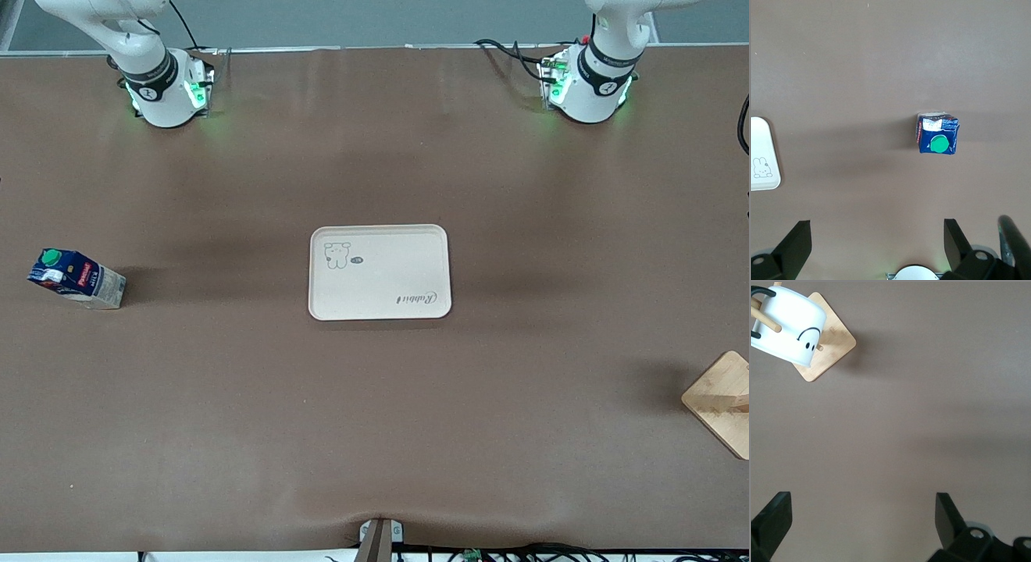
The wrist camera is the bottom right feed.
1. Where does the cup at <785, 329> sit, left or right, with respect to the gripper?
left
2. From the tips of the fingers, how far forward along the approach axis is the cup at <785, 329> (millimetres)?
155
